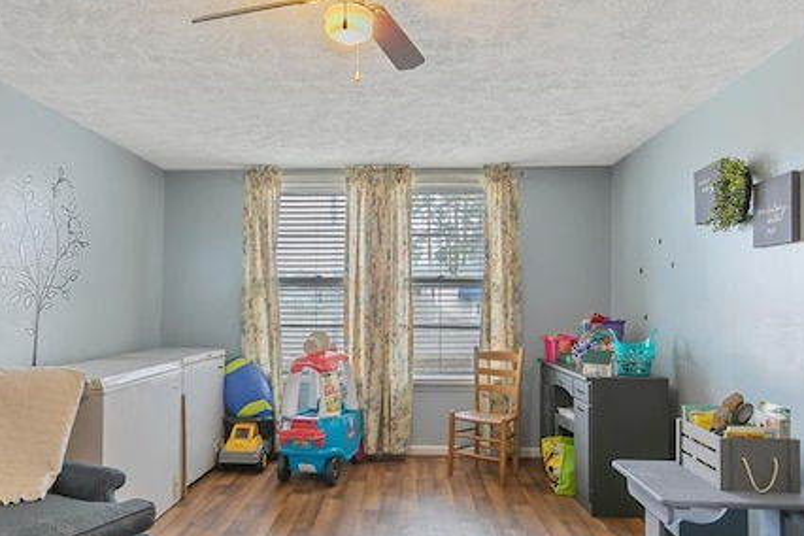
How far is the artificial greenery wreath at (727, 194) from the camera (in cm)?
314.8
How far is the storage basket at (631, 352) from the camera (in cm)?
408.6
